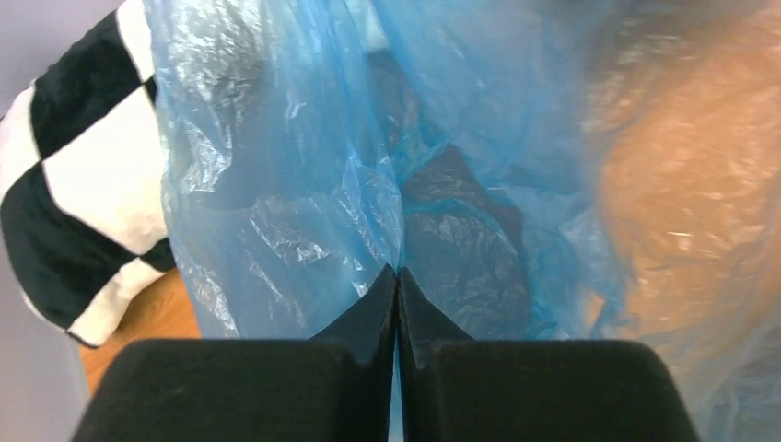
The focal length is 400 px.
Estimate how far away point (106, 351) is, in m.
0.580
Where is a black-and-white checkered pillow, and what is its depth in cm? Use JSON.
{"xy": [82, 225], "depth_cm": 44.0}
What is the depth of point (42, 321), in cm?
62.5
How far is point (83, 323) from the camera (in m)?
0.491
